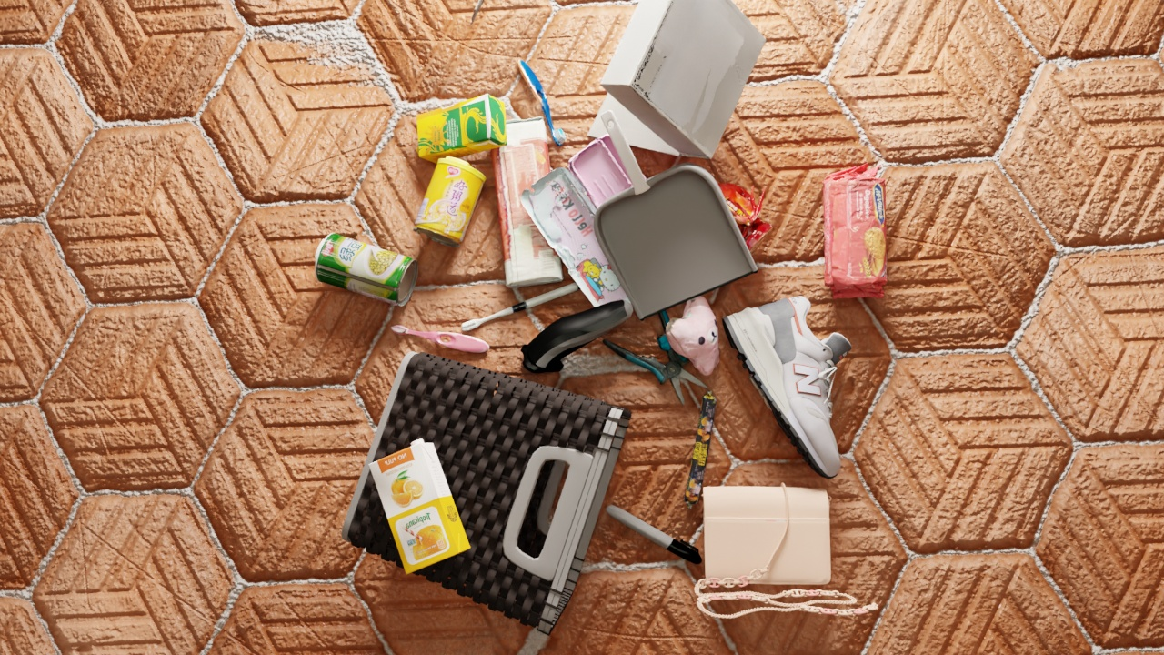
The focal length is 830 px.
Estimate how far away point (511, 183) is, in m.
1.09
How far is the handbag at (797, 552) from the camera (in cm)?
98.1
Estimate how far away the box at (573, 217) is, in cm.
108.9
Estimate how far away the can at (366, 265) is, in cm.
110.1
